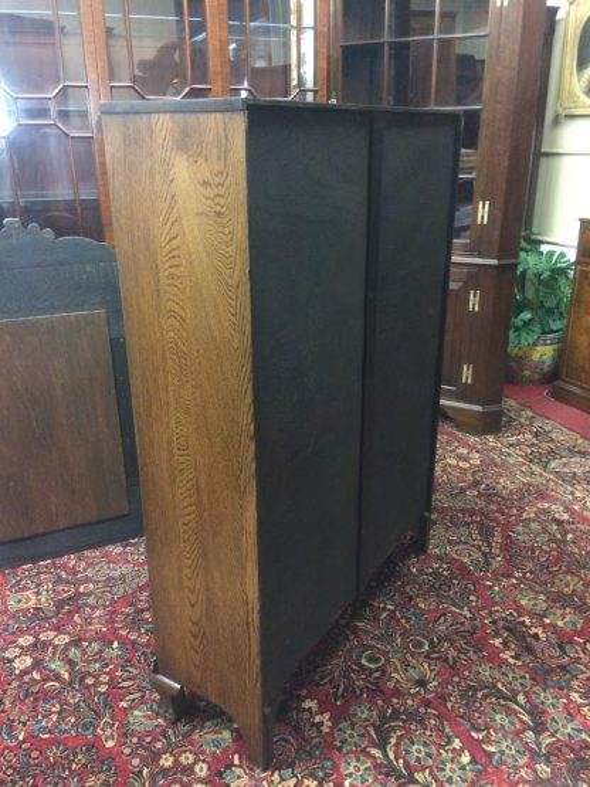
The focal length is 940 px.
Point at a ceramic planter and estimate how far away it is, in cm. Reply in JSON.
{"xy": [535, 360], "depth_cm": 431.1}
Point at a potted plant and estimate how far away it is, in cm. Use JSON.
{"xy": [538, 312], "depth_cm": 428.7}
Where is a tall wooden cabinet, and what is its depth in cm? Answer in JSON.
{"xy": [278, 366], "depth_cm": 207.6}
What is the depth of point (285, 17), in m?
3.840
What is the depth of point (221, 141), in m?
1.904
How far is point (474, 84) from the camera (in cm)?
351.0
